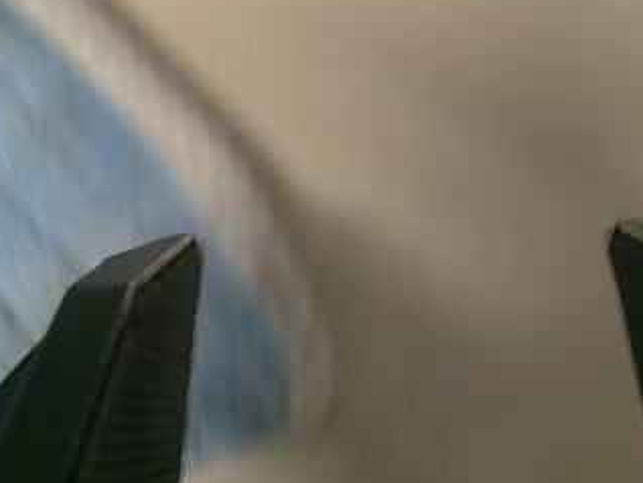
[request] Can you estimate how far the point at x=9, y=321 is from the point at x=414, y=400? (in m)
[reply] Just about 0.070 m.
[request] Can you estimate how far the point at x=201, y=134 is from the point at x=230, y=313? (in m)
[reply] Just about 0.038 m.
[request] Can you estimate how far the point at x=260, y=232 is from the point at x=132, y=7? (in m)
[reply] Just about 0.061 m.
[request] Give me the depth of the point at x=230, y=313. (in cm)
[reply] It's about 13.1 cm away.
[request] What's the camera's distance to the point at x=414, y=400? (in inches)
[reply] It's about 4.6 in away.
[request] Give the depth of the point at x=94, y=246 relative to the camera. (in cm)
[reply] Approximately 14.0 cm.
